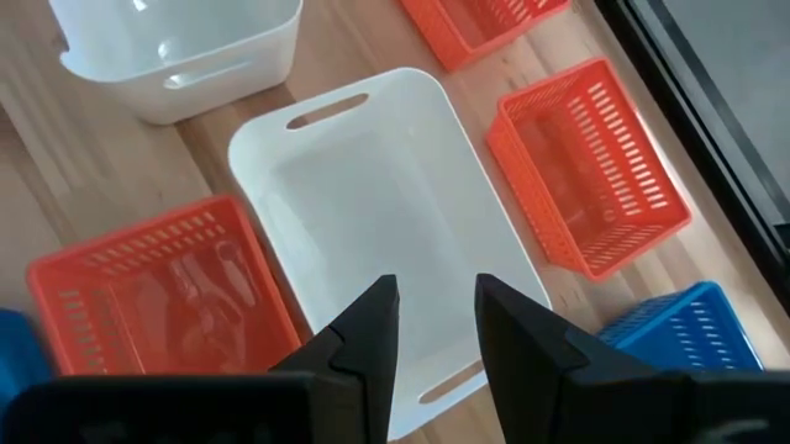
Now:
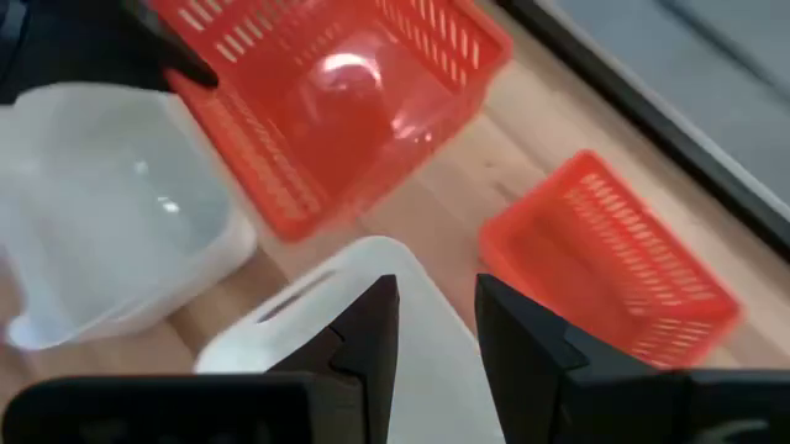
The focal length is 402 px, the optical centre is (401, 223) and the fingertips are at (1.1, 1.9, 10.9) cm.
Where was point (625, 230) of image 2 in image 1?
[610, 139]
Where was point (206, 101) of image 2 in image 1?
out of view
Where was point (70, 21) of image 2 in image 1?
out of view
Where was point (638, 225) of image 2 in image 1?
[624, 135]
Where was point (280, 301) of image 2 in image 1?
[313, 109]
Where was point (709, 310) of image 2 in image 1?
[660, 218]
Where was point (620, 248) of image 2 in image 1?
[601, 157]
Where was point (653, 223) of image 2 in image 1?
[640, 134]
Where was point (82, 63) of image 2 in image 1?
out of view
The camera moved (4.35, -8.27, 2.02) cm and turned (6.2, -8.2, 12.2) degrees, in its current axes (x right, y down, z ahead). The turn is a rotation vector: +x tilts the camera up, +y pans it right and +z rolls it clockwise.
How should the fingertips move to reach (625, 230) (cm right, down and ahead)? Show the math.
Match in image 1: (610, 139)
Lens distortion: small
With the camera's turn undone = (610, 139) rotated by (-6.2, 8.2, -12.2) degrees = (663, 127)
Parallax in y = 127 − 230 = -103 px
Pixels from centre = 127 − 223 = -96 px
Depth = (focal length × move down − pixels from centre × move ahead) / parallax = (402 × (-8.27) − (-96) × 2.02) / (-103) = (-3324.54 − (-193.92)) / (-103) = -3130.62 / (-103) = 30.4 cm
Right of the camera ≈ 17.1 cm
Down from the camera ≈ 0.5 cm
From the fingertips = (right, down, depth) − fingertips = (17.1, 0.5, 30.4) − (1.1, 1.9, 10.9) = (16.0, -1.4, 19.5) cm
If I closed now, would that point be between the fingertips? no
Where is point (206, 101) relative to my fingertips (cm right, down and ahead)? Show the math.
Match in image 1: out of view, so can't triangulate
Depth ≈ 18.1 cm
Right of the camera ≈ -8.9 cm
Down from the camera ≈ -5.6 cm
From the fingertips = (right, down, depth) − fingertips = (-8.9, -5.6, 18.1) − (1.1, 1.9, 10.9) = (-10.0, -7.5, 7.2) cm
If I closed now, would that point be between the fingertips? no
